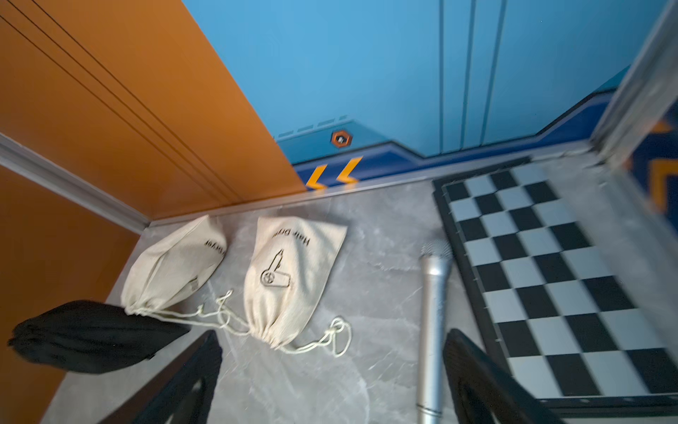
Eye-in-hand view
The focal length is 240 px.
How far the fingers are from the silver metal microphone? 309 mm away.
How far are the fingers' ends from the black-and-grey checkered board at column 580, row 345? roughly 336 mm
